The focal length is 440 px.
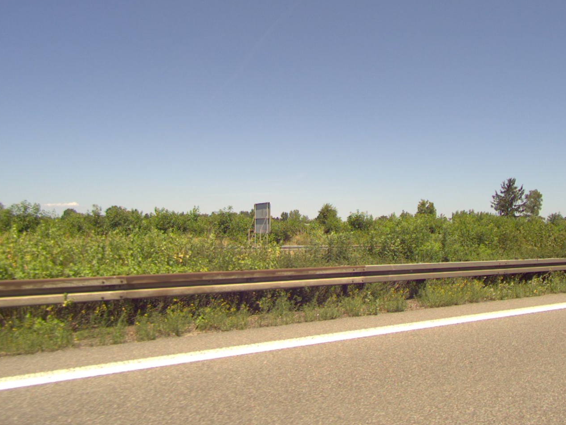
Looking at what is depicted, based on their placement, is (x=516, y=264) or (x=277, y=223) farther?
(x=277, y=223)

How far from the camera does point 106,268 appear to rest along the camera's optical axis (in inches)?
229

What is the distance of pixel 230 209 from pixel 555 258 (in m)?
28.5

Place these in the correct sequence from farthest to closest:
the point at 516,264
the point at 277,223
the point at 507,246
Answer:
the point at 277,223
the point at 507,246
the point at 516,264

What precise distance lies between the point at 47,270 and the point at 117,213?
29442mm

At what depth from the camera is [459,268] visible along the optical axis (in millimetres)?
8883

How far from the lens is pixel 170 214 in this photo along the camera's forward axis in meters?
34.7

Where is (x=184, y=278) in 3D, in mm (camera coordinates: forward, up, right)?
(6084, -886, -1359)

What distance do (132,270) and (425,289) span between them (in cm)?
521

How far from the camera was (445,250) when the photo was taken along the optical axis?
9.58 meters

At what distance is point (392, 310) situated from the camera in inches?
277

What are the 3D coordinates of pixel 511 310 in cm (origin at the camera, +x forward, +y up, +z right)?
(733, -159, 386)

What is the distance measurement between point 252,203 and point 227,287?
25.4 metres

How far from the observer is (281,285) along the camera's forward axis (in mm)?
7064

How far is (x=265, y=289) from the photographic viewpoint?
7.14 metres

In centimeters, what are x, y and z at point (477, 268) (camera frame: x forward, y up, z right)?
(915, -112, 409)

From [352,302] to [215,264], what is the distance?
2.27 metres

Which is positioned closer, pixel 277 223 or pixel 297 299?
pixel 297 299

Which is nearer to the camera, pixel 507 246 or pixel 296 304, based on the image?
pixel 296 304

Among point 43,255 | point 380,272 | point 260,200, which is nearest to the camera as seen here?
point 43,255

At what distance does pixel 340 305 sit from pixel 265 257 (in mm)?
1452

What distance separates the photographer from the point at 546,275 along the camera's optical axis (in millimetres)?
10338

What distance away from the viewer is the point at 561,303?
26.2 ft
